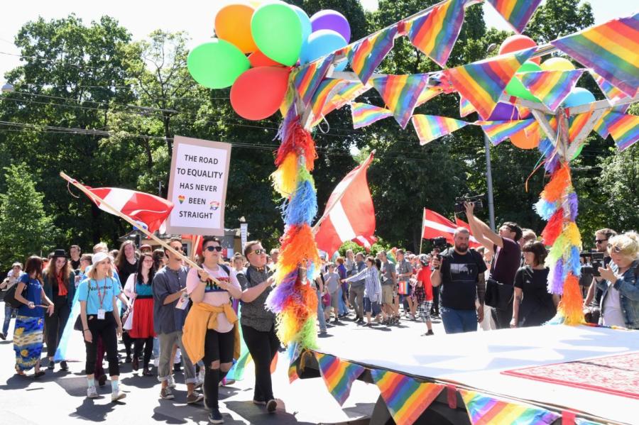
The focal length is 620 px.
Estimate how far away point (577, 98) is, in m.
7.37
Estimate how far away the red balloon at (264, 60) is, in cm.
671.5
